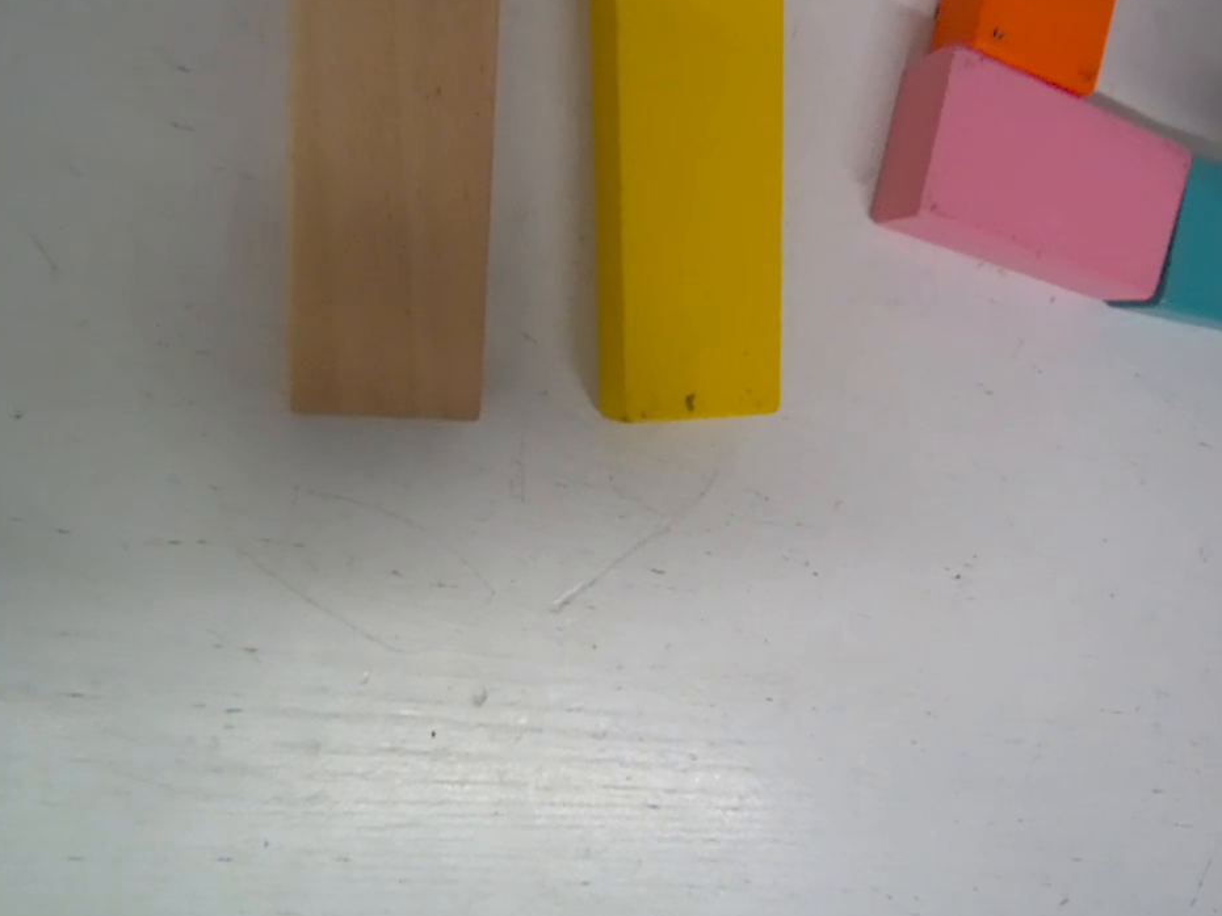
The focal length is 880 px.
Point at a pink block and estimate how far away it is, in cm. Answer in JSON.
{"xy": [1025, 180], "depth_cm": 15.6}
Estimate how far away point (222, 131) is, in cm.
13.1
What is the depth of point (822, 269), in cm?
16.3
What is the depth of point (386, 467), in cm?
14.6
